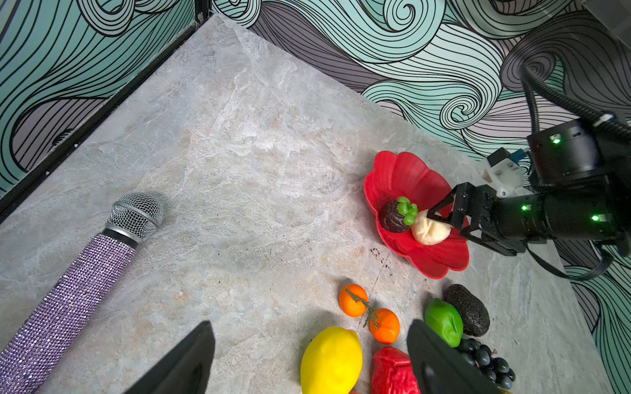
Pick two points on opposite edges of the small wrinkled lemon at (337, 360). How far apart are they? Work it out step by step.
Physical size: about 7.2 cm
Edges: (302, 360), (362, 360)
Apparent size = 362 - 302 = 60 px
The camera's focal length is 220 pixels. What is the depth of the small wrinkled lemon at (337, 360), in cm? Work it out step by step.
Distance = focal length * physical size / apparent size = 220 * 7.2 / 60 = 26.4 cm
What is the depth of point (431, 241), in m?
0.409
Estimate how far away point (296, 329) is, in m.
0.302
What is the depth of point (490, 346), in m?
0.417
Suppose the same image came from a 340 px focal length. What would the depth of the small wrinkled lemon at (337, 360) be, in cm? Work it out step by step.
Distance = focal length * physical size / apparent size = 340 * 7.2 / 60 = 40.8 cm
